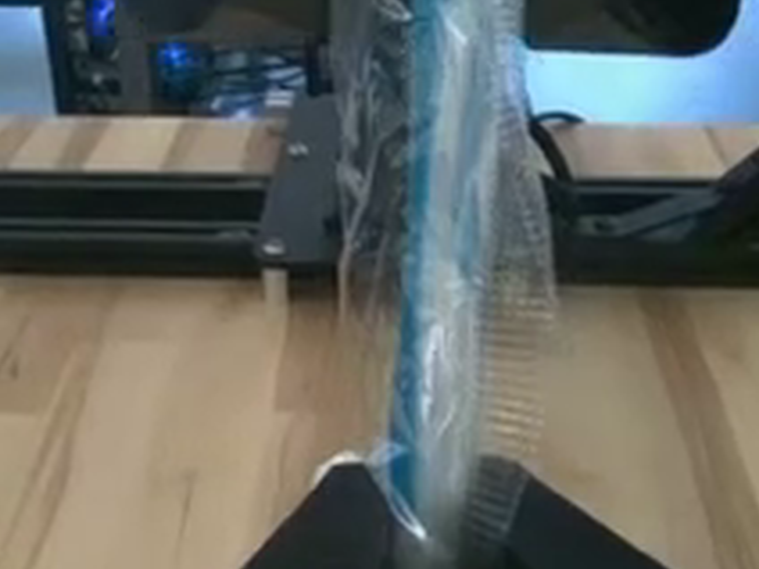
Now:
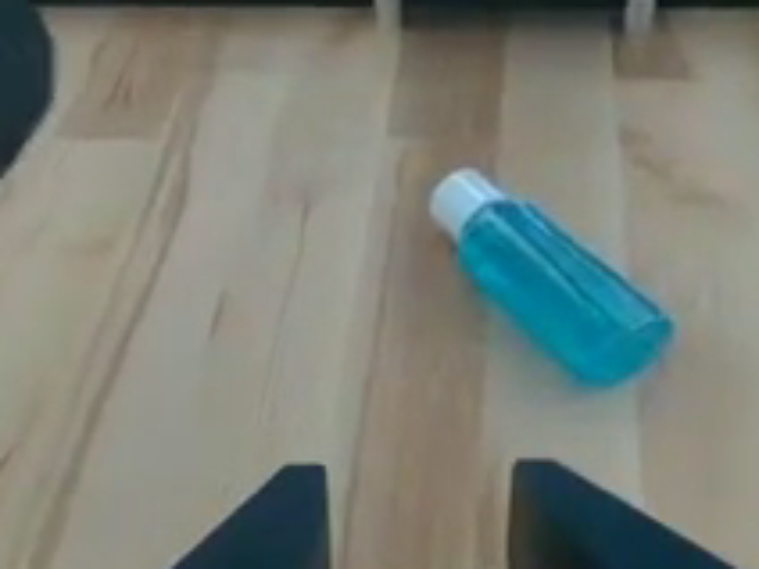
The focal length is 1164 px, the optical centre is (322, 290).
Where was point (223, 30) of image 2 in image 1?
[115, 301]
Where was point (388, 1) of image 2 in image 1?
[275, 277]
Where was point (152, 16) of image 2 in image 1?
[44, 285]
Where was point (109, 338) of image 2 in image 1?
out of view
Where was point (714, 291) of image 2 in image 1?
out of view
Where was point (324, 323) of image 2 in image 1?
out of view
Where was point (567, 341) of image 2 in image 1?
out of view
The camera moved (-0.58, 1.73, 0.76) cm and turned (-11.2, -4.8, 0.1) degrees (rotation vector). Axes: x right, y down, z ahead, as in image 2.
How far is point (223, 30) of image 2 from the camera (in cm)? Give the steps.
Match in image 1: (115, 301)
Lens distortion: small
Without the rotation = (115, 301) rotated by (11.2, 4.8, -0.1) degrees = (212, 72)
Parallax in y = 72 − 30 = 42 px
Pixels from centre = 72 − 290 = -218 px
Depth = (focal length × move down − pixels from centre × move ahead) ÷ parallax = (1164 × 1.73 − (-218) × 0.76) ÷ 42 = (2013.72 − (-165.68)) ÷ 42 = 2179.4 ÷ 42 = 51.9 cm
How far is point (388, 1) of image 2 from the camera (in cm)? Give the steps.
Match in image 1: (275, 277)
Lens distortion: small
Without the rotation = (275, 277) rotated by (11.2, 4.8, -0.1) degrees = (373, 46)
Parallax in y = 46 − 1 = 45 px
Pixels from centre = 46 − 290 = -244 px
Depth = (focal length × move down − pixels from centre × move ahead) ÷ parallax = (1164 × 1.73 − (-244) × 0.76) ÷ 45 = (2013.72 − (-185.44)) ÷ 45 = 2199.16 ÷ 45 = 48.9 cm
